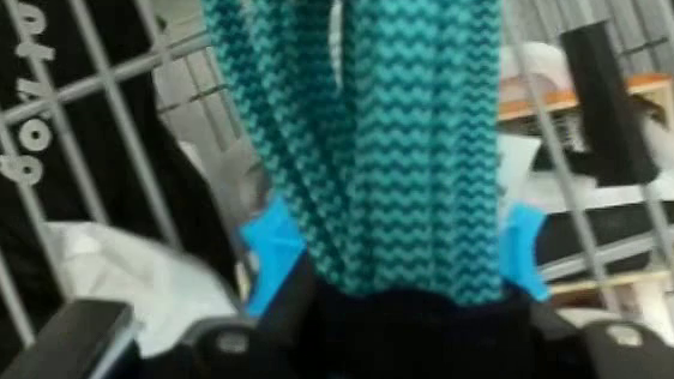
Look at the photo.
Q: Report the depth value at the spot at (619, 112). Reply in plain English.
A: Its depth is about 27.7 cm.
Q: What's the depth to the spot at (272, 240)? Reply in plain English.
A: Looks like 24.1 cm.
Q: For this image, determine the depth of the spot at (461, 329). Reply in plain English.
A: Estimated at 13.1 cm.
